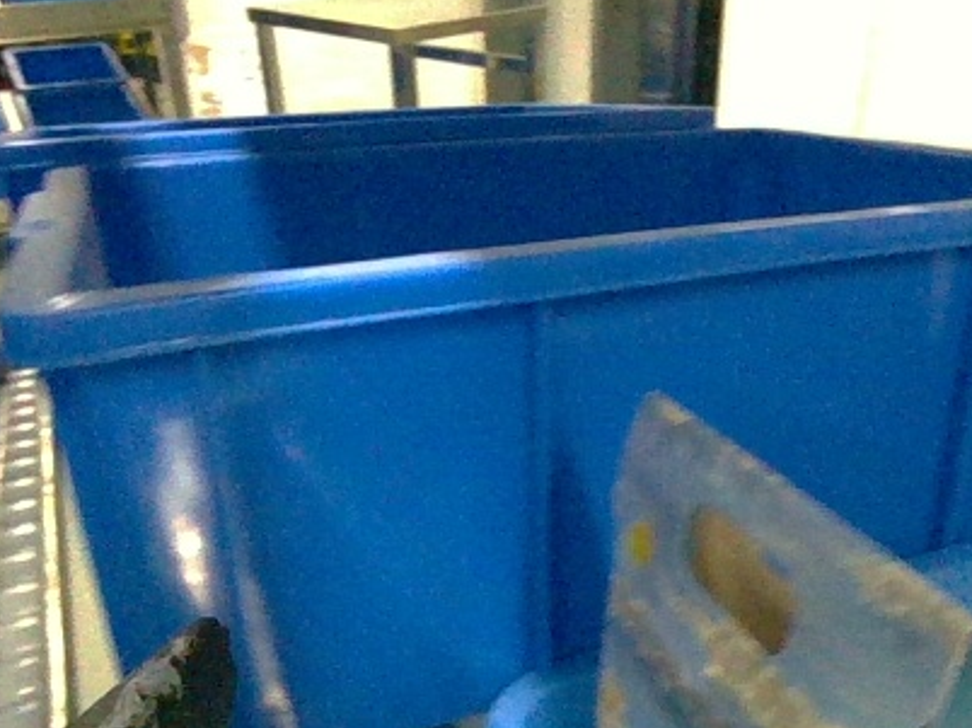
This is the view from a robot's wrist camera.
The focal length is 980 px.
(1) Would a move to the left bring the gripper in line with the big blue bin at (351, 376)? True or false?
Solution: True.
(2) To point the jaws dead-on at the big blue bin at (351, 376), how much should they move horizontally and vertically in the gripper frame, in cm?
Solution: Left 6.8cm, down 6.1cm.
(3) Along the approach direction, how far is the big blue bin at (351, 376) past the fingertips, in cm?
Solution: 17.5cm.
